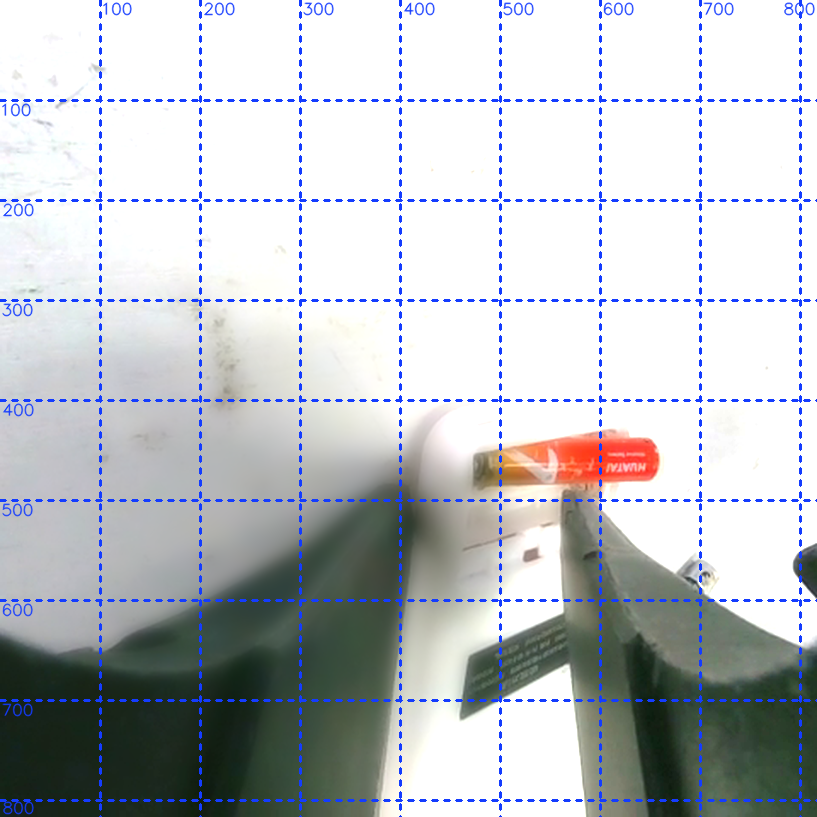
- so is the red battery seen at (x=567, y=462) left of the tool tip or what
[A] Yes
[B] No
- B
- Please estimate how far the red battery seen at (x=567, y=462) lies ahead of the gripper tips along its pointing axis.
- 1.0 centimetres
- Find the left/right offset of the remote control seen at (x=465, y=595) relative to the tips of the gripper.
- Left by 0.4 centimetres
